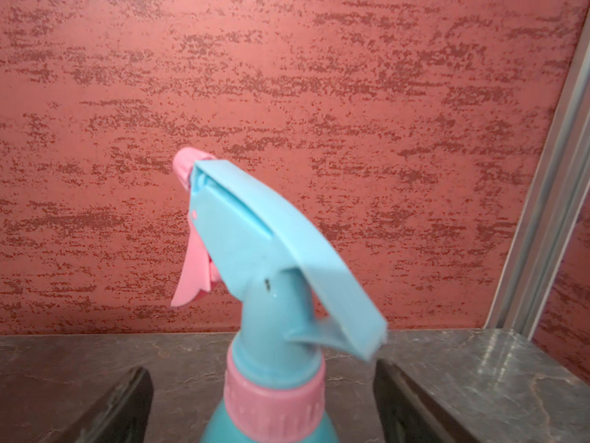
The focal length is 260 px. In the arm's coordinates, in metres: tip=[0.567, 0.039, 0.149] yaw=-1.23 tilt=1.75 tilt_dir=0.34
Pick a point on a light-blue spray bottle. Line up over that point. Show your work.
Light-blue spray bottle: pixel (255, 252)
Where the gripper would land: (261, 381)
Gap right in the picture ≈ -0.002 m
Gap up in the picture ≈ -0.011 m, after correcting for the viewing angle (in raw pixels, the point is above the landing spot)
Picture right, in the arm's axes = (cos(yaw), sin(yaw)) = (cos(-1.23), sin(-1.23)) = (0.334, -0.942)
Picture up, in the arm's axes = (-sin(yaw), cos(yaw)) = (0.942, 0.334)
Move = gap right × picture right + gap up × picture up = -0.002 × (0.334, -0.942) + (-0.011) × (0.942, 0.334) = (-0.011, -0.002) m
Goal = tip + move = (0.567, 0.039) + (-0.011, -0.002) = (0.556, 0.037) m
Distance to move = √((-0.011)² + (-0.002)²) = 0.011 m
Lined up before moving (within 0.02 m)? 0.011 < 0.02, so yes
